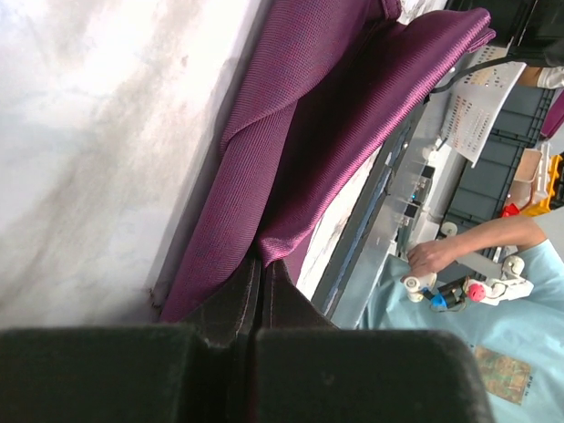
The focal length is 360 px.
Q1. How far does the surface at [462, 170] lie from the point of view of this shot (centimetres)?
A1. 234.6 centimetres.

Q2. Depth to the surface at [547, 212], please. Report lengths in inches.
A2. 87.9 inches.

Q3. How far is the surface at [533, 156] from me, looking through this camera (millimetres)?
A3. 2228 millimetres.

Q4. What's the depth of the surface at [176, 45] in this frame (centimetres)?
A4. 8.0 centimetres.

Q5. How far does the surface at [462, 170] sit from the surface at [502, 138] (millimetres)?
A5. 316 millimetres.

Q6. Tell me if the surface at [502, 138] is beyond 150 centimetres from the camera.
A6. Yes.

